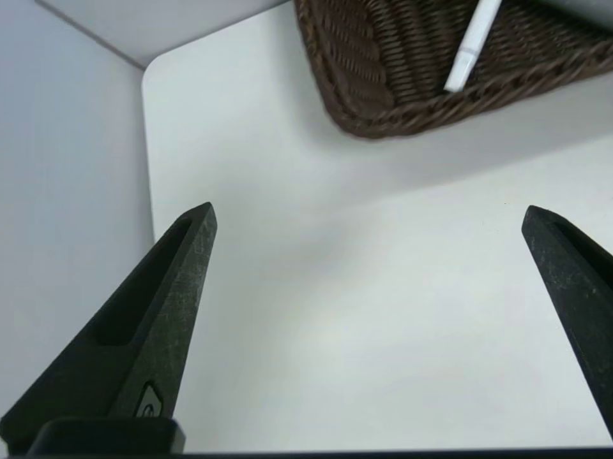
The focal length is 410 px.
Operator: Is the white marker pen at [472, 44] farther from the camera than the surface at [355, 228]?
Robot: No
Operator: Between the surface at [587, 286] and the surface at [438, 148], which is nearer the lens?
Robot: The surface at [587, 286]
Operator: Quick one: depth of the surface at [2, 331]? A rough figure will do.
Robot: Roughly 281mm
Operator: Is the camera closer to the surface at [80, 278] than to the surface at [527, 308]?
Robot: No
